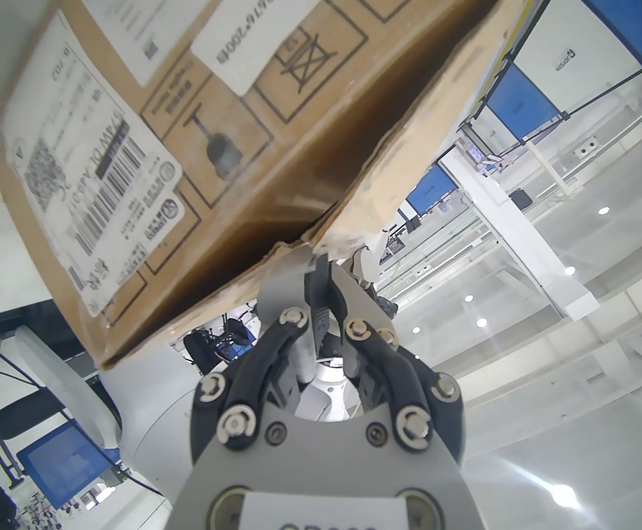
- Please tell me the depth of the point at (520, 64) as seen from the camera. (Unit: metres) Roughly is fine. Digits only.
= 2.7
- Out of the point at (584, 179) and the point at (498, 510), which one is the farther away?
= point at (584, 179)
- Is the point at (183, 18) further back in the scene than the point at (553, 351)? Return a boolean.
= False
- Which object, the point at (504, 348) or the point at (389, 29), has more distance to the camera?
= point at (504, 348)
